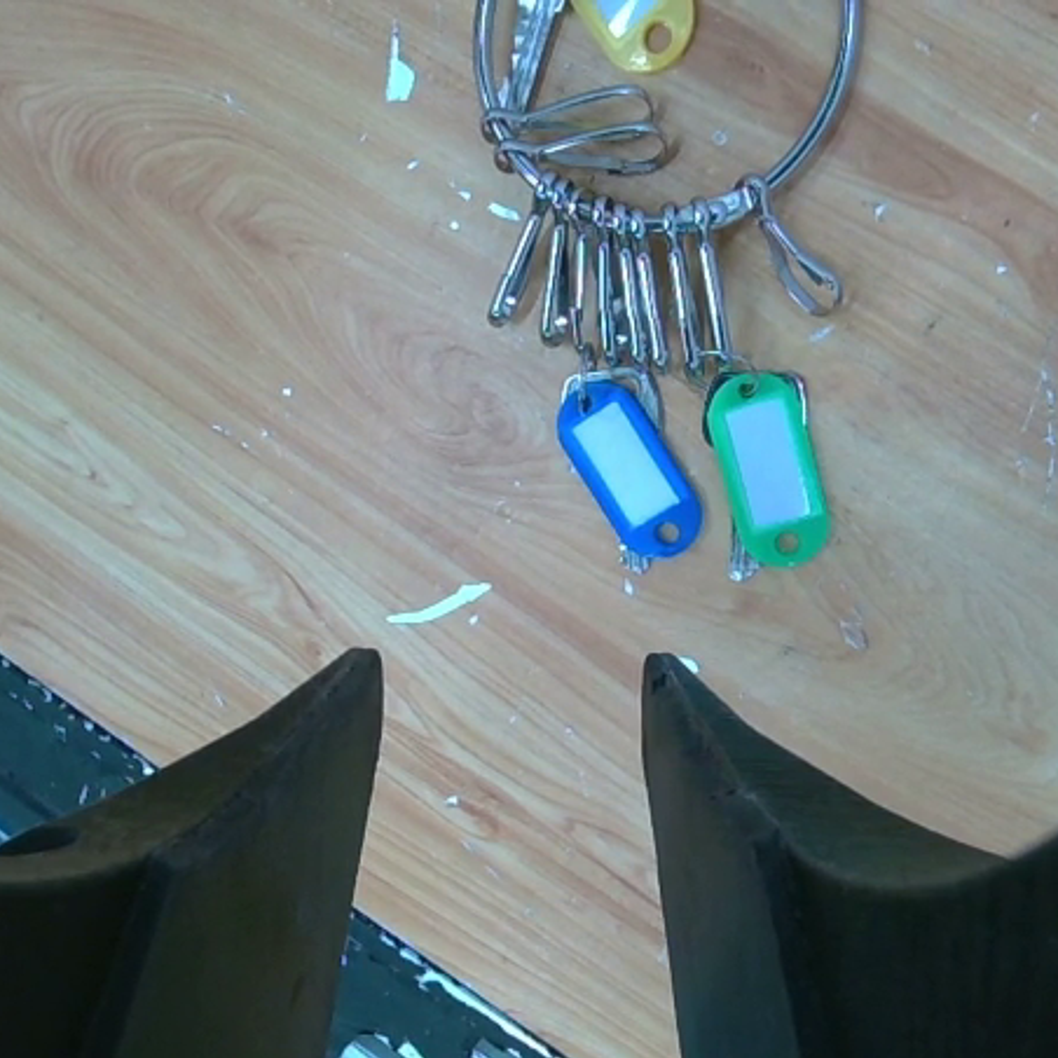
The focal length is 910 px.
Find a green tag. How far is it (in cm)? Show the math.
Location: (754, 410)
Opposite edges: (749, 373), (785, 564)
Size in the image = √((785 − 749)² + (564 − 373)²) = 194 px
Actual size ≈ 4.8 cm
Depth = focal length × actual size ÷ size in the image = 910 × 4.8 ÷ 194 = 22.5 cm
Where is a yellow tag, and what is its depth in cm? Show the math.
Location: (640, 33)
Opposite edges: (595, 36), (691, 36)
Size in the image = 691 − 595 = 96 px
Actual size ≈ 2.2 cm
Depth = focal length × actual size ÷ size in the image = 910 × 2.2 ÷ 96 = 20.9 cm
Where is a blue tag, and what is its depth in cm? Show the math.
Location: (609, 438)
Opposite edges: (581, 388), (677, 552)
Size in the image = √((677 − 581)² + (552 − 388)²) = 190 px
Actual size ≈ 4.8 cm
Depth = focal length × actual size ÷ size in the image = 910 × 4.8 ÷ 190 = 23.0 cm
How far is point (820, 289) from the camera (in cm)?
21.2
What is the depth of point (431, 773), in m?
0.276
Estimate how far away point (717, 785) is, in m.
0.090
